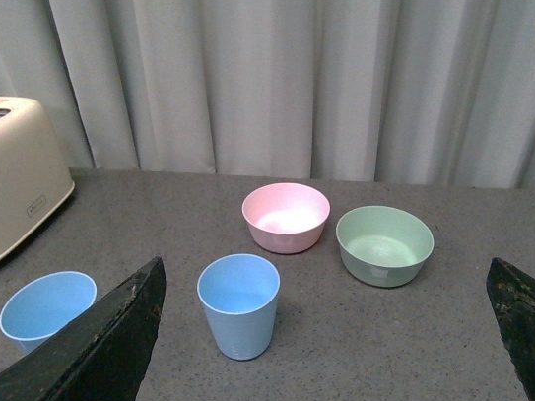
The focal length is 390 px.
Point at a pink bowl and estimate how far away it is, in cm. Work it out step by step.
Pixel: (287, 215)
Edge pixels: (245, 218), (326, 218)
Apparent size = 326 - 245 = 81 px
Real size ≈ 11.1 cm
Depth = focal length * real size / apparent size = 390 * 11.1 / 81 = 53.4 cm
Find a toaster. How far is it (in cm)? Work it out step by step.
Pixel: (22, 180)
Edge pixels: (22, 98), (22, 240)
Apparent size = 240 - 98 = 142 px
Real size ≈ 20.3 cm
Depth = focal length * real size / apparent size = 390 * 20.3 / 142 = 55.8 cm
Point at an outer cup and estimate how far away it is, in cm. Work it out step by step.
Pixel: (238, 286)
Edge pixels: (228, 256), (262, 351)
Apparent size = sqrt((262 - 228)^2 + (351 - 256)^2) = 101 px
Real size ≈ 9.7 cm
Depth = focal length * real size / apparent size = 390 * 9.7 / 101 = 37.5 cm
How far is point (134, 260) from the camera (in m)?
0.509
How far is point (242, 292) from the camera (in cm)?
41.2
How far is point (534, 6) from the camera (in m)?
0.547
